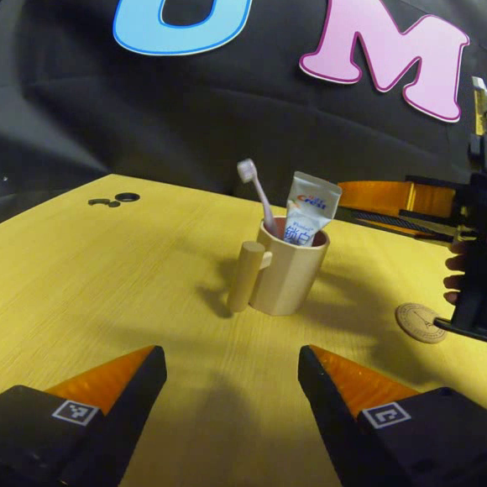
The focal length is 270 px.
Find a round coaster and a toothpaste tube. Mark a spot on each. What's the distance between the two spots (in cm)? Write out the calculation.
Round coaster: at (419, 322), depth ~ 28.3 cm
Toothpaste tube: at (310, 210), depth ~ 24.2 cm
Gap across the image ~ 24.0 cm
Depth gap = 28.3 - 24.2 = 4.1 cm
Distance = sqrt(gap across the image**2 + depth gap**2) = sqrt(24.0**2 + 4.1**2) = 24.3 cm
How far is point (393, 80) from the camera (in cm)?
36.8
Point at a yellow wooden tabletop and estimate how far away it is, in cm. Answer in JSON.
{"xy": [52, 285], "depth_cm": 25.4}
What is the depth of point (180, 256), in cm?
36.5
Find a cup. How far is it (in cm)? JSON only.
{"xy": [287, 277], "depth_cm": 25.8}
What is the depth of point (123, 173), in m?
0.637
